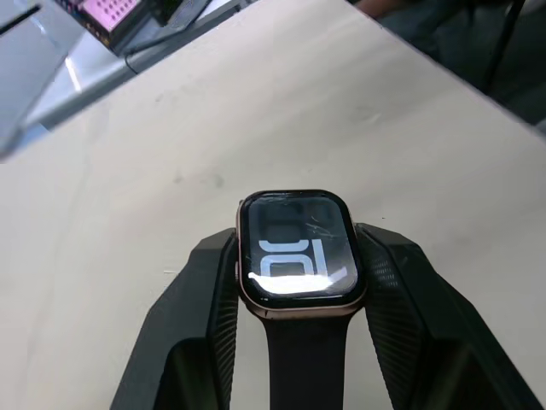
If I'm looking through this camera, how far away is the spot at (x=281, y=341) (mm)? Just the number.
85
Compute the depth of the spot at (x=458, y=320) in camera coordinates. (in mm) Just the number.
61
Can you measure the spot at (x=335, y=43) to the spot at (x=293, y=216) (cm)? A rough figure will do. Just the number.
32
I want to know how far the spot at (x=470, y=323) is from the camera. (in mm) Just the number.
61
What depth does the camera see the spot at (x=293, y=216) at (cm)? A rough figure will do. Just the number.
10
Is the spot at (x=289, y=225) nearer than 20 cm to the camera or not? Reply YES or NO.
YES.
